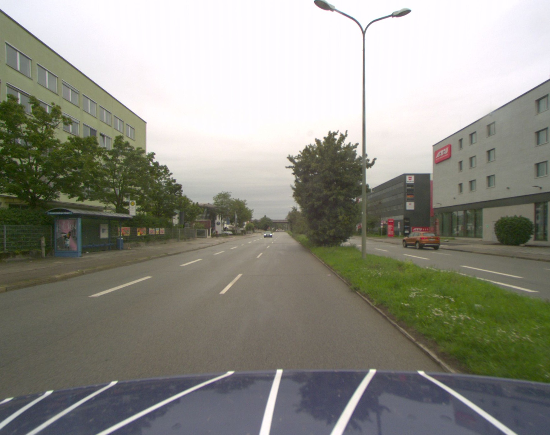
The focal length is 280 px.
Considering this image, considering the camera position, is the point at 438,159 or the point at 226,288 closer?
the point at 226,288

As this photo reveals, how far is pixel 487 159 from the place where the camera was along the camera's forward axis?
1322 inches

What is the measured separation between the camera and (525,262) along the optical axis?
49.4 feet

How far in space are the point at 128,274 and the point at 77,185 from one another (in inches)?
330

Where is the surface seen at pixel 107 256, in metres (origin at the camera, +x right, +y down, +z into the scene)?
(-10.15, 2.42, 16.88)

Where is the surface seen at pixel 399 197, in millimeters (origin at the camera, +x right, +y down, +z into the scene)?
(25417, -3883, 56101)

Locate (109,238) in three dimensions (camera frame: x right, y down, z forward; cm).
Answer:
(-1177, 153, 1984)

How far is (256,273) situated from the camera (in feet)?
34.5

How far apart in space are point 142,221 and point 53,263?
11978 mm

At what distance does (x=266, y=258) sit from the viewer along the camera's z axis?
15872mm

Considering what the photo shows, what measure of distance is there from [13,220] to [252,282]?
514 inches

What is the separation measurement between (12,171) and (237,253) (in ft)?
42.5

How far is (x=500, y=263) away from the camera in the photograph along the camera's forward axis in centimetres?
1406

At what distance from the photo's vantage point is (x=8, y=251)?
1323 centimetres

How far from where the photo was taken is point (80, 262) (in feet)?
46.6

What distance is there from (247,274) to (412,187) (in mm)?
51520

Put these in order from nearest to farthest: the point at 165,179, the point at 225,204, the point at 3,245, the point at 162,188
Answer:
the point at 3,245 → the point at 165,179 → the point at 162,188 → the point at 225,204

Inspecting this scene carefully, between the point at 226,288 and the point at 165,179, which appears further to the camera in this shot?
the point at 165,179

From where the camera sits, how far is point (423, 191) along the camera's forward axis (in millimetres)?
53022

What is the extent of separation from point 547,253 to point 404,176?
38.3m

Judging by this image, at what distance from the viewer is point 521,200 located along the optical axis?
28.4m

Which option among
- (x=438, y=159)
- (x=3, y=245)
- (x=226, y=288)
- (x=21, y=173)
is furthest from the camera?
(x=438, y=159)

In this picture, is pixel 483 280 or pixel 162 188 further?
pixel 162 188
